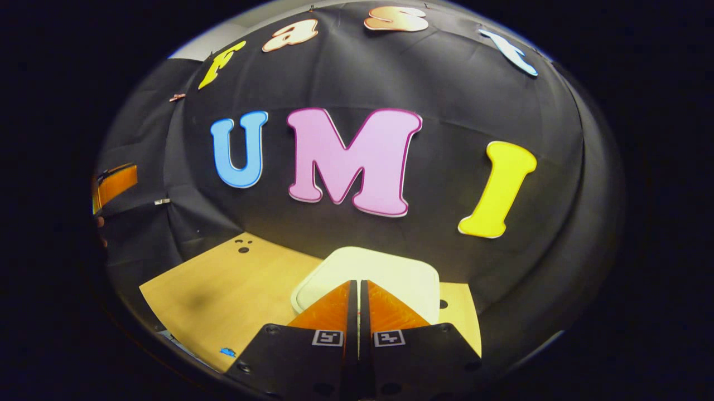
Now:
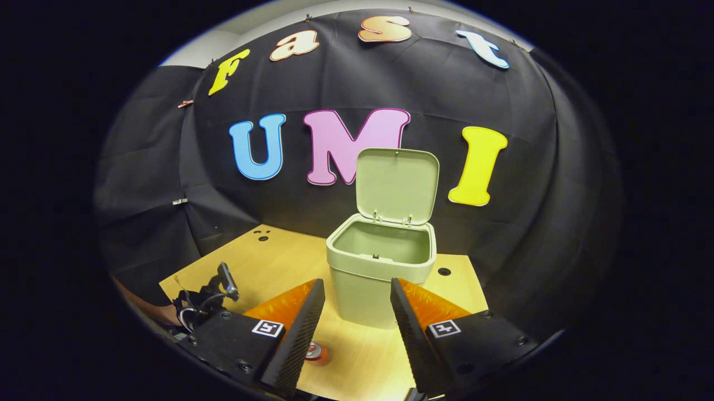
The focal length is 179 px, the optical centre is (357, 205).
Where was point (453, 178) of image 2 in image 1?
[467, 204]
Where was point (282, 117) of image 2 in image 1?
[264, 115]
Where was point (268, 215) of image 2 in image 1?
[251, 223]
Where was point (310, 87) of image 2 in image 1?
[300, 81]
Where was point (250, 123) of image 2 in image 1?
[231, 122]
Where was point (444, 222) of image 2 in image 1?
[448, 253]
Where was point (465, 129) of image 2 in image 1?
[491, 144]
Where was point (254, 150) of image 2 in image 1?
[233, 152]
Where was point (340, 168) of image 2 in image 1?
[327, 183]
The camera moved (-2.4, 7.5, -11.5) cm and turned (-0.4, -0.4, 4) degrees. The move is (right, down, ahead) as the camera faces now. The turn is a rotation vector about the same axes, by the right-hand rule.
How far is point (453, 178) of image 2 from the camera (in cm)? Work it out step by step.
Match in image 1: (467, 204)
Lens distortion: too large to triangulate
Depth ≈ 52.1 cm
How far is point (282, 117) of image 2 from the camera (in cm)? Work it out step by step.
Match in image 1: (264, 115)
Lens distortion: too large to triangulate
Depth ≈ 54.0 cm
